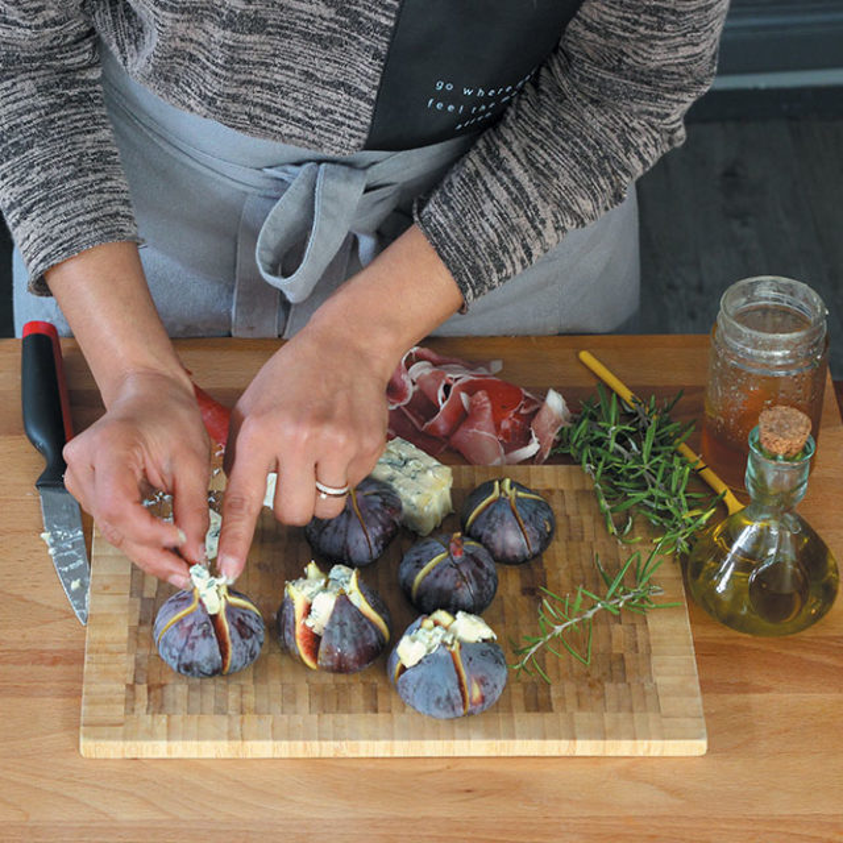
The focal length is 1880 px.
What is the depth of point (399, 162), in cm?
105.9
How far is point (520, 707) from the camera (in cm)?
89.0
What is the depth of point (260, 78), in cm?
97.6
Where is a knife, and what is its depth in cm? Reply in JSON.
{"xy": [50, 445], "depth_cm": 99.5}
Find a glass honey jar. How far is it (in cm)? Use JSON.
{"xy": [761, 365], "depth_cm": 94.7}
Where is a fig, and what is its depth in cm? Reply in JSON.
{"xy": [448, 665], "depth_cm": 86.7}
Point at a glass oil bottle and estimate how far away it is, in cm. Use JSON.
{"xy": [765, 552], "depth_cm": 90.6}
